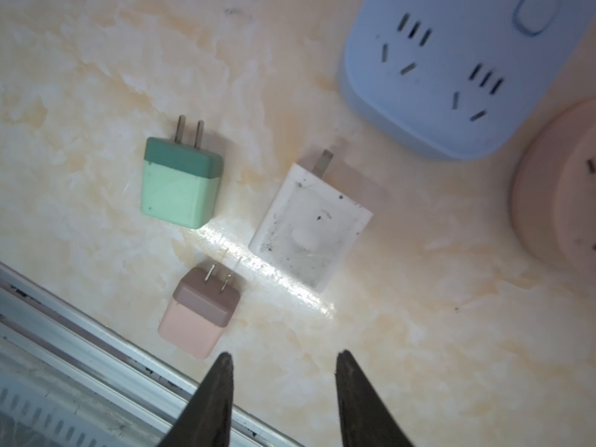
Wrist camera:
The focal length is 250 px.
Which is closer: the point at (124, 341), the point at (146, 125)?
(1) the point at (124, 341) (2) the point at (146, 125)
2

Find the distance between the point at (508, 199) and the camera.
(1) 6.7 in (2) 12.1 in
1

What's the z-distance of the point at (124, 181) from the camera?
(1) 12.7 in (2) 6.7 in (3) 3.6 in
2

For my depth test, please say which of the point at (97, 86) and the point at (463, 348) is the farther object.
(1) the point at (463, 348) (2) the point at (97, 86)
1

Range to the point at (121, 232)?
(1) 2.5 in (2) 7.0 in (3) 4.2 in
2

